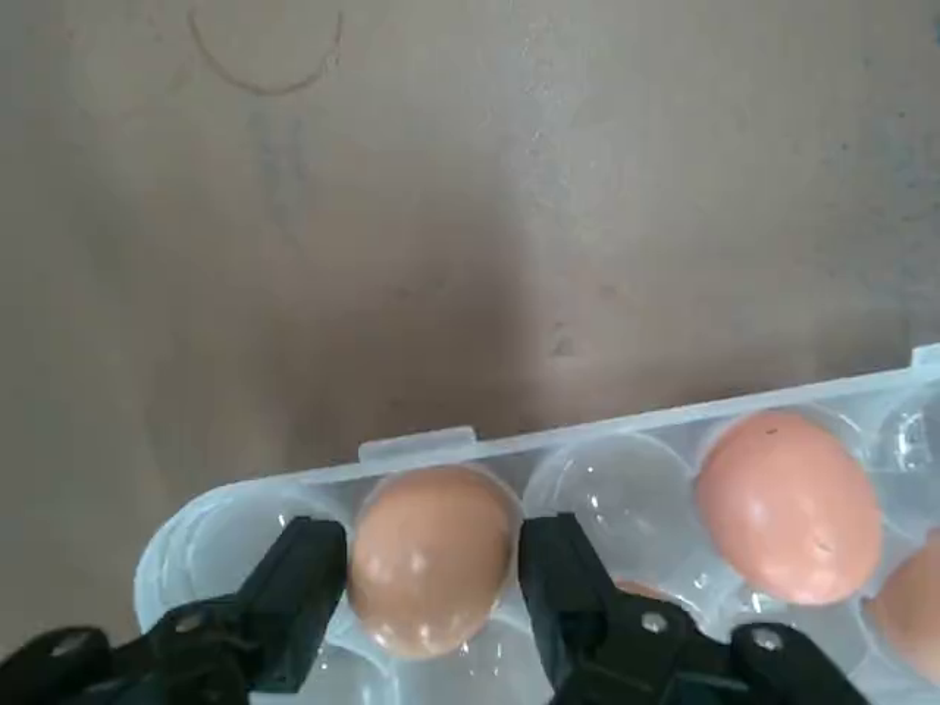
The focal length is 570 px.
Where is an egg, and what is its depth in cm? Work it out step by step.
Position in the image: (787, 505)
Endpoints: (735, 567), (848, 454)
Size in the image = sqrt((848 - 735)**2 + (567 - 454)**2) = 160 px
Real size ~ 4.1 cm
Distance = focal length * real size / size in the image = 570 * 4.1 / 160 = 14.6 cm
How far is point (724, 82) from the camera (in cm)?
16.0
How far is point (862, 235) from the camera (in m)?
0.169
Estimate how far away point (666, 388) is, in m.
0.179
